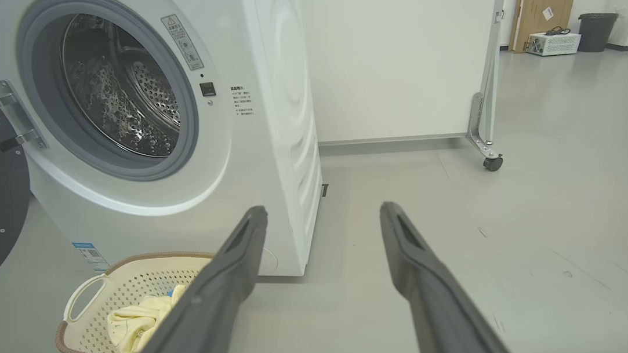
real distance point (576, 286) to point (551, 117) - 101.5 cm
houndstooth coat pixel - not in the image
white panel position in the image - (407, 54)
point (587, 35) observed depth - 233.5 cm
